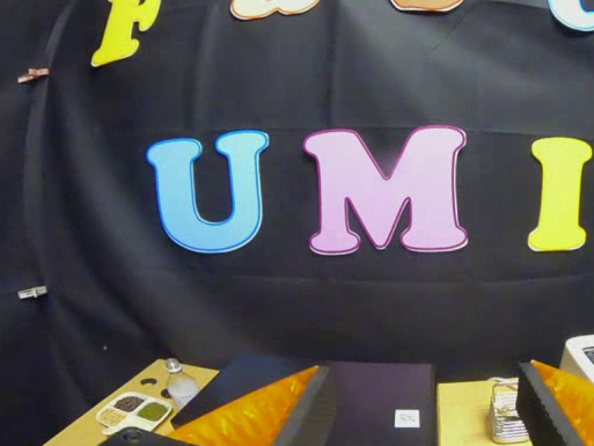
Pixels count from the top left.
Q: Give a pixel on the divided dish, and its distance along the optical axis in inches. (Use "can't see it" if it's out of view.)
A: (134, 411), 26.5 inches
